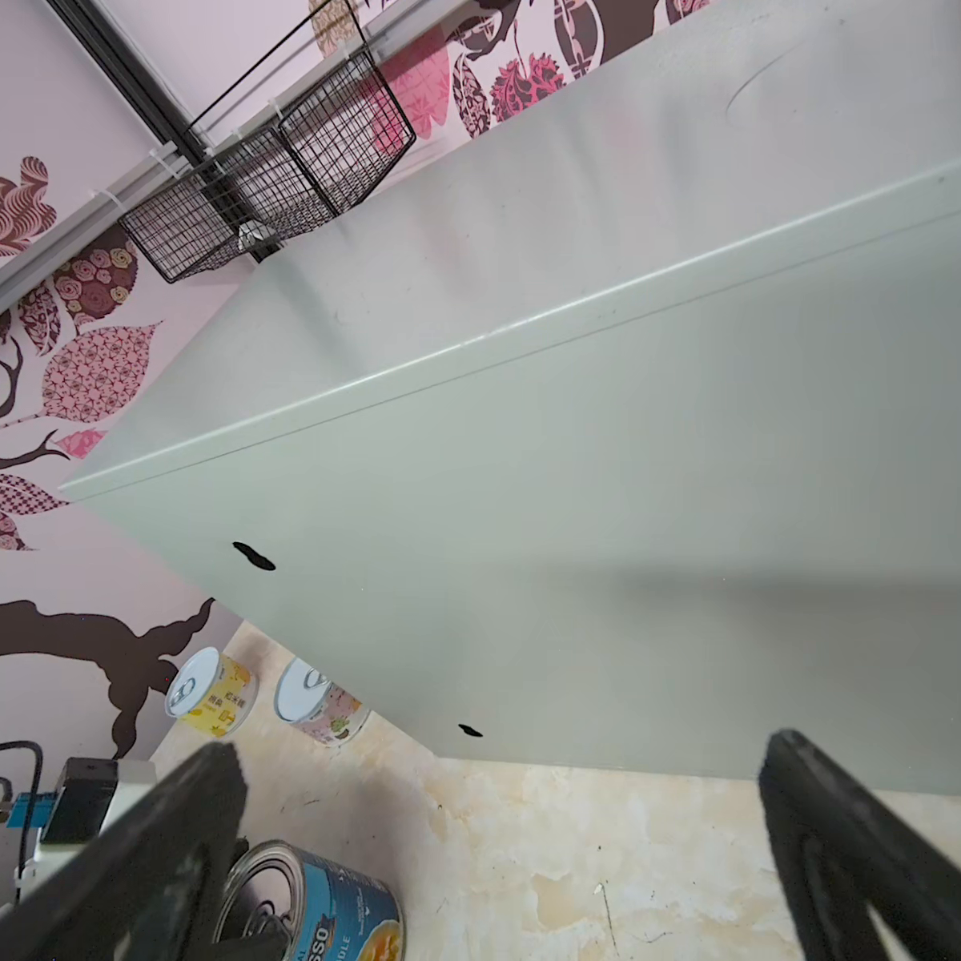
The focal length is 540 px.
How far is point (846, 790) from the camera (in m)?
0.076
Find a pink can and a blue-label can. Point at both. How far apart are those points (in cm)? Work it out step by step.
Pink can: at (315, 705), depth ≈ 49.7 cm
Blue-label can: at (337, 909), depth ≈ 35.8 cm
Gap across the image ≈ 9.0 cm
Depth gap = 49.7 - 35.8 = 13.9 cm
Total distance = sqrt(gap across the image^2 + depth gap^2) = sqrt(9.0^2 + 13.9^2) = 16.6 cm
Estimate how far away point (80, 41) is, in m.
0.654
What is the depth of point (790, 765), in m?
0.087
